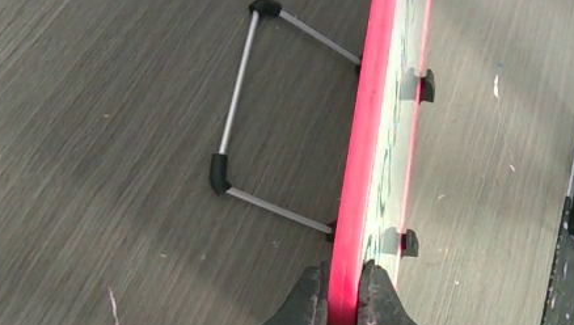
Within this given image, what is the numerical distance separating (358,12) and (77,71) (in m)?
0.25

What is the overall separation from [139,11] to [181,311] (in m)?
0.19

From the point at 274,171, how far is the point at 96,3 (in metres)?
0.15

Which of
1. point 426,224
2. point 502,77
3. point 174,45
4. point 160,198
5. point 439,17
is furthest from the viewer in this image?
point 502,77

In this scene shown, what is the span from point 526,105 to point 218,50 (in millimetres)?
379

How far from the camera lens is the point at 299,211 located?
16.01 inches

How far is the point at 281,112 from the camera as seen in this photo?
420 mm

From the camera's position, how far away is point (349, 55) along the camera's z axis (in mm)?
472

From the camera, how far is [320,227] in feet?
1.35

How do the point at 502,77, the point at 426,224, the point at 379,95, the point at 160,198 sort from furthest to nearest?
1. the point at 502,77
2. the point at 426,224
3. the point at 160,198
4. the point at 379,95

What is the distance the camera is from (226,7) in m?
0.42

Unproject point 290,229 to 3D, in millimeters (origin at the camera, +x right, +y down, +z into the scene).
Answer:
(3, 48, 398)

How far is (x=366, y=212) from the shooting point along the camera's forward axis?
0.12 metres

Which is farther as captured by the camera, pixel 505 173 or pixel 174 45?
pixel 505 173

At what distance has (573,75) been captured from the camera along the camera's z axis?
0.70 m

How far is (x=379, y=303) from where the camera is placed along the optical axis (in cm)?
10.9

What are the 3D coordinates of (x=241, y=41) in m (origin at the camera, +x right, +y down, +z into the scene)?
(-0.030, -0.085, 0.416)

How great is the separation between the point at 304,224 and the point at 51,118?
0.17 meters

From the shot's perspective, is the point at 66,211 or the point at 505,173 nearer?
the point at 66,211

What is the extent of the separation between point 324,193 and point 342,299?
12.08 inches

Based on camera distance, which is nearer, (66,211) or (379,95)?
(379,95)

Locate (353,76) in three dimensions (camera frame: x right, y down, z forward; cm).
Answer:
(5.6, -7.0, 47.1)

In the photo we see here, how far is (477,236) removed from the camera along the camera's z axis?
514 millimetres
